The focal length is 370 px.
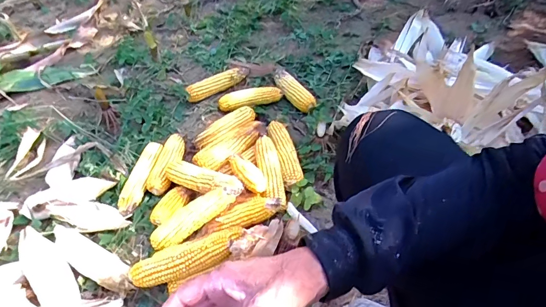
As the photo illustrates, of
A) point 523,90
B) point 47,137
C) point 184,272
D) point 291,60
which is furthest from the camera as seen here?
point 291,60

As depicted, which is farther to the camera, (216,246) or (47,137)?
(47,137)

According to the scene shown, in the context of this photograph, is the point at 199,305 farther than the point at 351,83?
No

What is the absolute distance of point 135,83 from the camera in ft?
3.728

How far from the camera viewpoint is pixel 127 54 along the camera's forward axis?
4.156ft

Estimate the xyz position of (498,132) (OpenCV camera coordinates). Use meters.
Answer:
(0.482, -0.045, 0.788)

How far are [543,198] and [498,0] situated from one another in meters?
1.282

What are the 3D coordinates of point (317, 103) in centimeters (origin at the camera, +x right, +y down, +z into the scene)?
(12.5, -13.9, 102.8)

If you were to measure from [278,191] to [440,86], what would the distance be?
444 millimetres

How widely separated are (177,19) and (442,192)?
51.00 inches

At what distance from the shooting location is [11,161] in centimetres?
102.3

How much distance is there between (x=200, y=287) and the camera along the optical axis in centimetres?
30.2

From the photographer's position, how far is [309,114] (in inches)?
39.45

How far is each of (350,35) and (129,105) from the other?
77.9 cm

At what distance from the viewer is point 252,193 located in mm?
794

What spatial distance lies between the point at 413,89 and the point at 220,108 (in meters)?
0.521

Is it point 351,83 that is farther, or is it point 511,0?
point 511,0

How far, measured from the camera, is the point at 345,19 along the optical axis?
134.5 cm

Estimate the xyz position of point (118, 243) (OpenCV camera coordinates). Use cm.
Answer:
(-33.2, 19.4, 79.4)

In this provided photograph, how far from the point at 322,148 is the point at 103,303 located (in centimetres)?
56.4

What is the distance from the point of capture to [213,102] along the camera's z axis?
3.606ft

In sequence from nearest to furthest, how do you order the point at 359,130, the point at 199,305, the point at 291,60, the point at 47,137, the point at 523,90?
the point at 199,305
the point at 359,130
the point at 523,90
the point at 47,137
the point at 291,60

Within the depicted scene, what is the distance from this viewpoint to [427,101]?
0.905m
